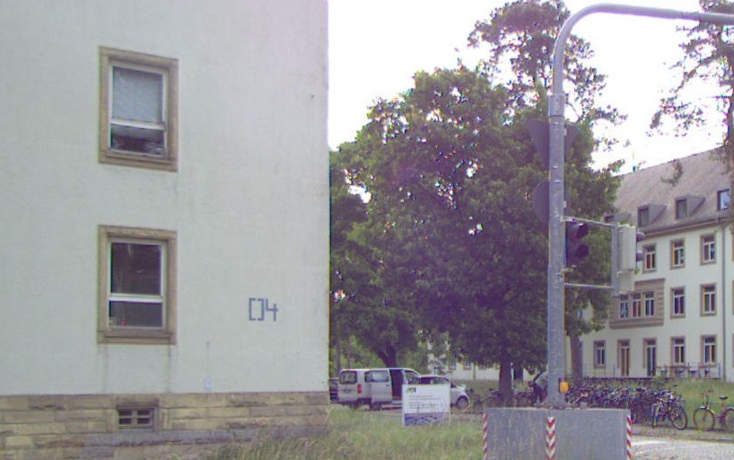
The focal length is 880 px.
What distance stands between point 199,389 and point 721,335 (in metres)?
49.2

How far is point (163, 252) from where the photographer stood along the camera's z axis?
738 inches

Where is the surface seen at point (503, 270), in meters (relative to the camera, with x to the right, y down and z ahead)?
(4.96, 1.42, 31.67)

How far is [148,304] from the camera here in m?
21.5

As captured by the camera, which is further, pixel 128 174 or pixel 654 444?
pixel 128 174

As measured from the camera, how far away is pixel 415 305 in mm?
35532

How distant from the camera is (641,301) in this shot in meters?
66.8

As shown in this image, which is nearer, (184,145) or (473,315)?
(184,145)

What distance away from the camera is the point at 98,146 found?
18461 millimetres

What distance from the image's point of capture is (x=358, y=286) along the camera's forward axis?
54651mm

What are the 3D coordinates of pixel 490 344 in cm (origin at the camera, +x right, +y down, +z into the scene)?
(472, 415, 3307)

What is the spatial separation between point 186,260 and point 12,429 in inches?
182

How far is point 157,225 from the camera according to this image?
1877 cm

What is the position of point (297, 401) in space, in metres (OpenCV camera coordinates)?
(-1.52, 3.64, 19.52)

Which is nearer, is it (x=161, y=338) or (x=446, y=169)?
(x=161, y=338)

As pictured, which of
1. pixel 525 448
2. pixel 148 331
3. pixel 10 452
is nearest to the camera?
pixel 525 448

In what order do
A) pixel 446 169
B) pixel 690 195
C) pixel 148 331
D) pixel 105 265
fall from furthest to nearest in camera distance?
pixel 690 195 > pixel 446 169 > pixel 105 265 > pixel 148 331

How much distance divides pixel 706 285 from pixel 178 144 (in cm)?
5047

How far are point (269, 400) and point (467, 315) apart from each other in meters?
19.0

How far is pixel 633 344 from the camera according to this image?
219ft

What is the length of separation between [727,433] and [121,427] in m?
13.7

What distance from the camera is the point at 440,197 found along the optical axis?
3575 cm

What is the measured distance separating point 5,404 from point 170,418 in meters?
3.07
